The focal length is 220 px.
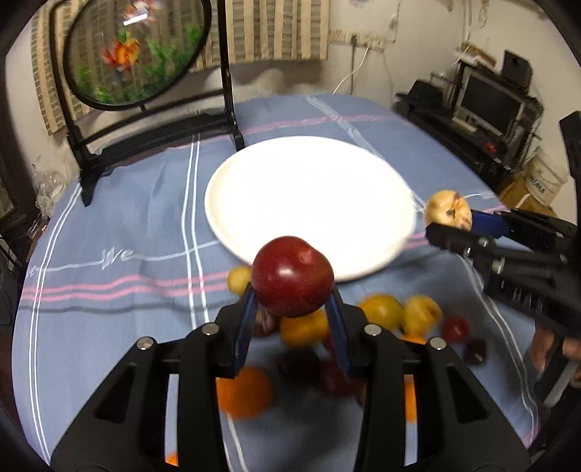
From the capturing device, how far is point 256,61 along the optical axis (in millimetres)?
803

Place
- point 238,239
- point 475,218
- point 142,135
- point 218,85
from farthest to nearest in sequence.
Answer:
1. point 218,85
2. point 142,135
3. point 238,239
4. point 475,218

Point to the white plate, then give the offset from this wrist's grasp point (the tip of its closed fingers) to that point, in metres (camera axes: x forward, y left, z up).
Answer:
(291, 192), offset (0.160, -0.001, 0.084)

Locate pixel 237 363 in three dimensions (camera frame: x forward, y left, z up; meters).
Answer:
(0.066, 0.018, -0.046)

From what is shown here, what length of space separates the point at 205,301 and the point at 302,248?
14.3 cm

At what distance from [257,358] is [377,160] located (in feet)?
0.985

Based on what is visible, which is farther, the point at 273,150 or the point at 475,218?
the point at 273,150

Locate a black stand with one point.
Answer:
(138,55)

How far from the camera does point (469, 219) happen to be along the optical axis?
12.7 centimetres

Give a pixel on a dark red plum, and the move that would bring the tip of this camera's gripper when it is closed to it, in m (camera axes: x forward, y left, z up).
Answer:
(292, 276), offset (-0.036, -0.001, 0.015)

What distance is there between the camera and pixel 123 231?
9.75 inches

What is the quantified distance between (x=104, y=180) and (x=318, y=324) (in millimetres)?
484

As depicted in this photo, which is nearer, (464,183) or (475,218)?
(475,218)

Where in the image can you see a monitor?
(498, 102)

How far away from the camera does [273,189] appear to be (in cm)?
29.5

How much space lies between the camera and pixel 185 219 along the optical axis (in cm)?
26.3

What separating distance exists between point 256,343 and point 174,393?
3.57 inches

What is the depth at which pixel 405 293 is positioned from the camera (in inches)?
7.79

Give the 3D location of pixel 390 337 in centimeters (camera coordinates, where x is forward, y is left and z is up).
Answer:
(6.7, -3.5, -3.8)

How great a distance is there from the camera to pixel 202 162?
35.8 centimetres

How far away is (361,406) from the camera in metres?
0.132
